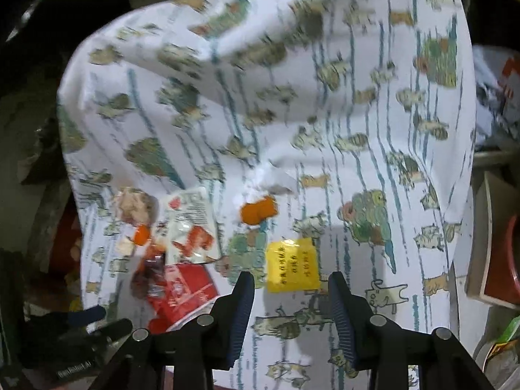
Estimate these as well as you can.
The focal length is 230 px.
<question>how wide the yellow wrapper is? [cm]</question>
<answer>Approx. 5.8 centimetres.</answer>
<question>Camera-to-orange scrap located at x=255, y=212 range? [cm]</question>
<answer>Approx. 27.1 centimetres.</answer>
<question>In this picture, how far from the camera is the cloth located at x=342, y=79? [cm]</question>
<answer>Approx. 21.9 centimetres.</answer>
